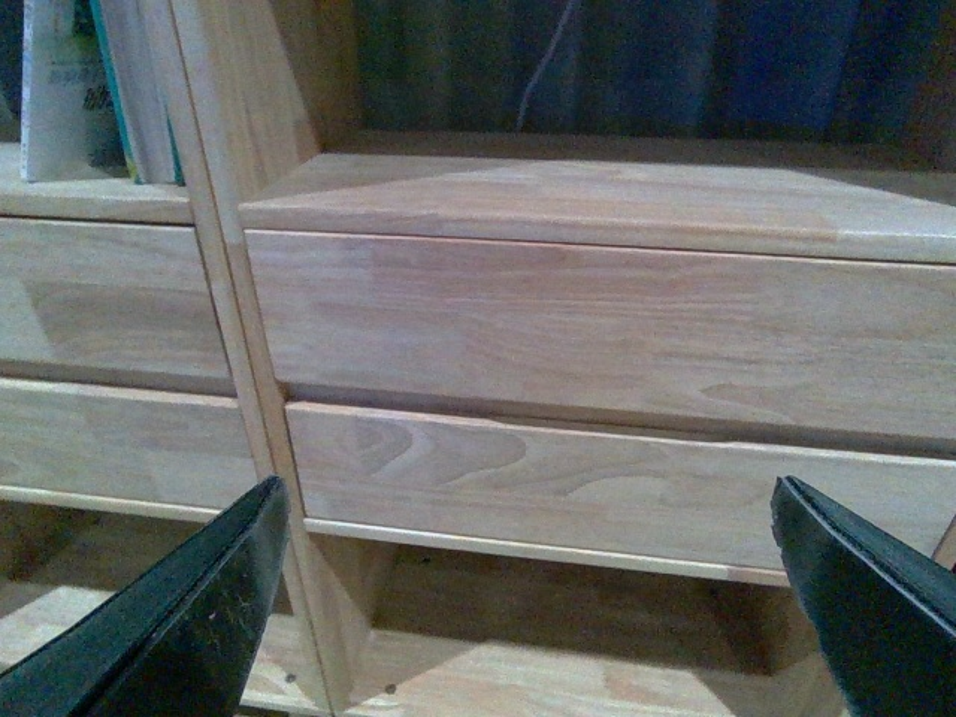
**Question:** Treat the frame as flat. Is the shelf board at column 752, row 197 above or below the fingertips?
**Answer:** above

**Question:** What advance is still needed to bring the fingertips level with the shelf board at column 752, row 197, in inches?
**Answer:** 14 inches

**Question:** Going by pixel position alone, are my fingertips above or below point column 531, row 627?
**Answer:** above

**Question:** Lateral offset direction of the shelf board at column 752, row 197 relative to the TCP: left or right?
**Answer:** right

